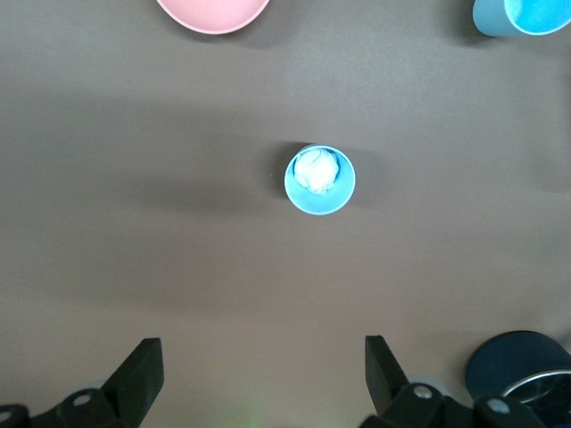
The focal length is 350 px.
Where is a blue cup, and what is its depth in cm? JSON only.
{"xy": [314, 204], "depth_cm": 42.3}
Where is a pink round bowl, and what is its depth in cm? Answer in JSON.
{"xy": [209, 17], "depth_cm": 37.0}
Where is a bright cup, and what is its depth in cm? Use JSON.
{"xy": [496, 17], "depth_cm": 34.0}
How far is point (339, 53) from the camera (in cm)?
39.8
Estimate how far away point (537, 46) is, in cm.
39.4
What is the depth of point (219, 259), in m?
0.49
